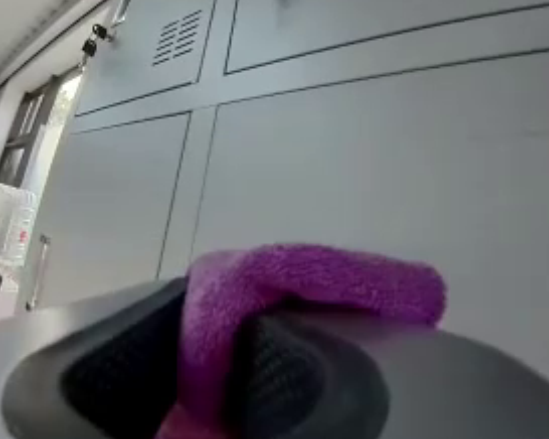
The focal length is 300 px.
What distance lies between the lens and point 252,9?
0.234 meters

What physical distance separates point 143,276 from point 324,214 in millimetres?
154

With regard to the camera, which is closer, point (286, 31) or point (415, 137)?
point (415, 137)

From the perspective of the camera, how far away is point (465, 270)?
144 mm

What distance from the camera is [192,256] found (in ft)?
0.721

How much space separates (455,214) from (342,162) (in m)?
0.067

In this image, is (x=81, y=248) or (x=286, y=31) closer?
(x=286, y=31)

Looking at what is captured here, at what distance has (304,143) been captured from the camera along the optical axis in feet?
0.632

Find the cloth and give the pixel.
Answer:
(216,395)

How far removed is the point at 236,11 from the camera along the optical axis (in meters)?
0.245

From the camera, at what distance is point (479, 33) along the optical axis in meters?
0.146

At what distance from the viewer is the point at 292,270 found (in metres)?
0.093

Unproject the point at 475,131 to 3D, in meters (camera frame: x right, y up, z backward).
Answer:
(0.106, 0.038, -0.147)

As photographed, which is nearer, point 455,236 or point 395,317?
point 395,317

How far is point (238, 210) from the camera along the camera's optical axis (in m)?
0.209

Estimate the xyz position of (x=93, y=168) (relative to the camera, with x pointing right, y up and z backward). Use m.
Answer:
(-0.207, 0.050, -0.309)

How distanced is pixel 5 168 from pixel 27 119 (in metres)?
0.630

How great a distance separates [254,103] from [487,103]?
0.497 ft
